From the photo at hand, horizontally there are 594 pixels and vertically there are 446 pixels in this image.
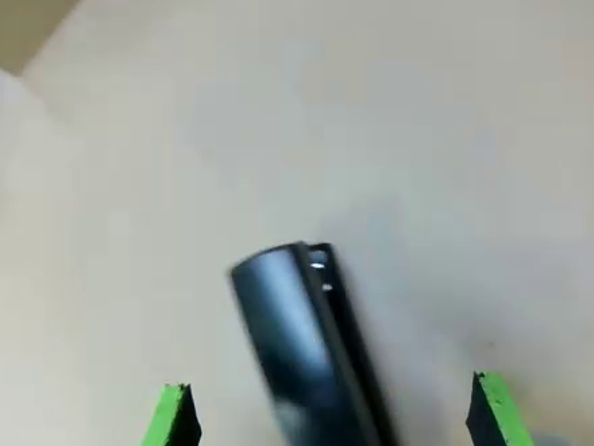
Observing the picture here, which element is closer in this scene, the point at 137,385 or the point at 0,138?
the point at 137,385

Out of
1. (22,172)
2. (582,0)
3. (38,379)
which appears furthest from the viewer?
(22,172)

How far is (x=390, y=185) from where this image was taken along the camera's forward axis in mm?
214

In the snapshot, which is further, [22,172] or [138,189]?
[22,172]

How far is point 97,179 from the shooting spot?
10.62 inches

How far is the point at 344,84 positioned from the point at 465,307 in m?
0.118

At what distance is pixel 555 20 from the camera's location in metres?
0.206

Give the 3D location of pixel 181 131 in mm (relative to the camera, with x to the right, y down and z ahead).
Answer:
(-62, -49, 257)

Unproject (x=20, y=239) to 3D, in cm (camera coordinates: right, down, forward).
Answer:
(-17.6, 0.8, 28.2)

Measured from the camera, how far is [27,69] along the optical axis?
12.61 inches

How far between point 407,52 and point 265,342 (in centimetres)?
15.2

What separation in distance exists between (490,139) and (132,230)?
183 mm

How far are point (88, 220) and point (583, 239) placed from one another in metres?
0.252

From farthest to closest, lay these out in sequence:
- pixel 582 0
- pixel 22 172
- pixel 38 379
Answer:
pixel 22 172, pixel 38 379, pixel 582 0

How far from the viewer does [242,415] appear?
0.695ft

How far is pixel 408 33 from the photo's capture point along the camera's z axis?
0.748ft

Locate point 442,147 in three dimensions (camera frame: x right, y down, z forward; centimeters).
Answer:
(6.4, -3.4, 21.1)

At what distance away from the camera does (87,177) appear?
0.273 m

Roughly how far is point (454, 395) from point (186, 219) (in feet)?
0.494

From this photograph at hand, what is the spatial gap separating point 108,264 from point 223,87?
0.113 metres

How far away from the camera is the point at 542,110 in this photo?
20.0 cm

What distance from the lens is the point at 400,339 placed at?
19.8 cm

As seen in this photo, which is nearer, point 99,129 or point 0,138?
point 99,129
